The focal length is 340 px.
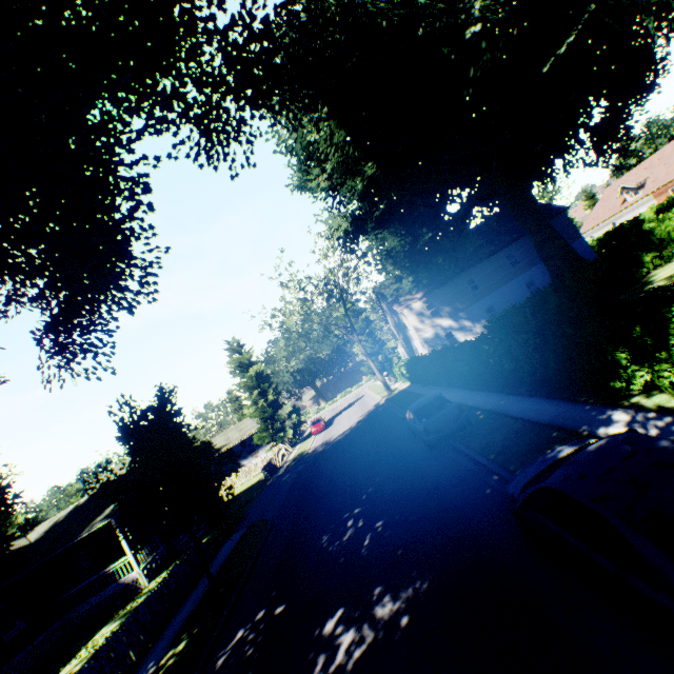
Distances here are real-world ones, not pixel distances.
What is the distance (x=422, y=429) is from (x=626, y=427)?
636cm

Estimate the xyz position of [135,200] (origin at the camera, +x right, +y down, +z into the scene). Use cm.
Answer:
(-850, -574, 1420)

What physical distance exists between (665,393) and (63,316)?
21.7 metres

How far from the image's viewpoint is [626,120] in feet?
78.7

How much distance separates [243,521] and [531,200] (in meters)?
28.0

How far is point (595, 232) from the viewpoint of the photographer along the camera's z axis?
2285 inches

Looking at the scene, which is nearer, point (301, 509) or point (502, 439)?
point (502, 439)

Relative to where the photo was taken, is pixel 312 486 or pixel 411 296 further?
pixel 411 296

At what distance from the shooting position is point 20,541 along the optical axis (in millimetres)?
23141

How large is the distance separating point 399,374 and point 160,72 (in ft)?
109

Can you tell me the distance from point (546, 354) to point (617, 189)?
190ft

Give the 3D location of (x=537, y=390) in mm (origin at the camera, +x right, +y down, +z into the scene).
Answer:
(7558, 2003, 12695)

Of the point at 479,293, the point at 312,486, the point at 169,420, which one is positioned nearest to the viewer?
the point at 169,420

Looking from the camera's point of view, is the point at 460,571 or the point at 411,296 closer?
the point at 460,571

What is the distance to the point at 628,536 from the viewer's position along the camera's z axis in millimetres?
3318

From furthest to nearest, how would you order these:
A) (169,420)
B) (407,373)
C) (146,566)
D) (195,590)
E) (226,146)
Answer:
(407,373) > (146,566) > (195,590) > (226,146) > (169,420)

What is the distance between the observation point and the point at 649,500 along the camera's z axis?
3393mm

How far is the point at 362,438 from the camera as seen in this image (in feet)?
75.4

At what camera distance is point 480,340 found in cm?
1664

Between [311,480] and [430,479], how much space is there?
11.1 m

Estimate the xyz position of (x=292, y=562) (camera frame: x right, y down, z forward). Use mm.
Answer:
(-1465, 7394, 11031)

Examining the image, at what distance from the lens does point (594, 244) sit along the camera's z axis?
1699 inches

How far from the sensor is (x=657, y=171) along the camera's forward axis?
46812mm
